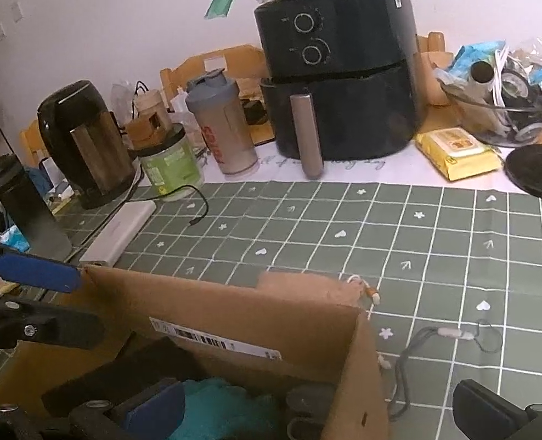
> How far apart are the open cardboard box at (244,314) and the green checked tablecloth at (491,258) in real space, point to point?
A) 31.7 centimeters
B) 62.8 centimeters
A) 31.7 centimeters
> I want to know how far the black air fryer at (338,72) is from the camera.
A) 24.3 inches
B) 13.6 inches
A) 24.3 inches
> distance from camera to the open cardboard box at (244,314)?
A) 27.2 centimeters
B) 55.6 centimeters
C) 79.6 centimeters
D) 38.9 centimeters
A) 27.2 centimeters
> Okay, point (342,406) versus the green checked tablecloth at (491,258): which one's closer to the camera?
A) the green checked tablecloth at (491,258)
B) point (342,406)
B) point (342,406)
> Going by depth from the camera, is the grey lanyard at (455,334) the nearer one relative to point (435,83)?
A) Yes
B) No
A) Yes
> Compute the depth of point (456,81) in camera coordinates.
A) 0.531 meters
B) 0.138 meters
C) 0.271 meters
A) 0.531 meters
